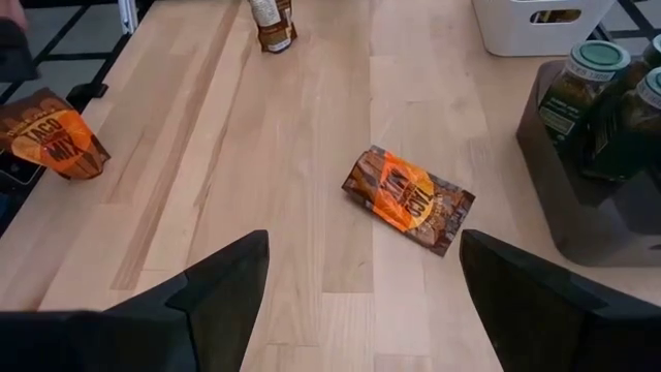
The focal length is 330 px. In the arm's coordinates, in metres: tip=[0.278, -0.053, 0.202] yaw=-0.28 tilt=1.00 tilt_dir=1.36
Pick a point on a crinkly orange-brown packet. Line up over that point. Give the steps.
Crinkly orange-brown packet: pixel (46, 135)
Where the gripper would land: (369, 358)
Gap right in the picture ≈ -0.332 m
Gap up in the picture ≈ 0.203 m
Picture right, in the arm's axes = (cos(yaw), sin(yaw)) = (cos(-0.28), sin(-0.28)) = (0.961, -0.276)
Picture up, in the arm's axes = (-sin(yaw), cos(yaw)) = (0.276, 0.961)
Move = gap right * picture right + gap up * picture up = -0.332 * (0.961, -0.276) + 0.203 * (0.276, 0.961) = (-0.263, 0.287) m
New position = tip + move = (0.278, -0.053) + (-0.263, 0.287) = (0.015, 0.234) m
Distance to move = sqrt((-0.263)^2 + 0.287^2) = 0.389 m
Lined up before the move (within 0.02 m)? 0.389 >= 0.02, so no
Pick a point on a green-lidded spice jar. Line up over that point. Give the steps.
Green-lidded spice jar: pixel (623, 145)
Where the gripper would land: (369, 358)
Gap right in the picture ≈ 0.237 m
Gap up in the picture ≈ 0.159 m
Picture right, in the arm's axes = (cos(yaw), sin(yaw)) = (cos(-0.28), sin(-0.28)) = (0.961, -0.276)
Picture up, in the arm's axes = (-sin(yaw), cos(yaw)) = (0.276, 0.961)
Move = gap right * picture right + gap up * picture up = 0.237 * (0.961, -0.276) + 0.159 * (0.276, 0.961) = (0.272, 0.087) m
New position = tip + move = (0.278, -0.053) + (0.272, 0.087) = (0.550, 0.034) m
Distance to move = sqrt(0.272^2 + 0.087^2) = 0.286 m
Lined up before the move (within 0.02 m)? 0.286 >= 0.02, so no
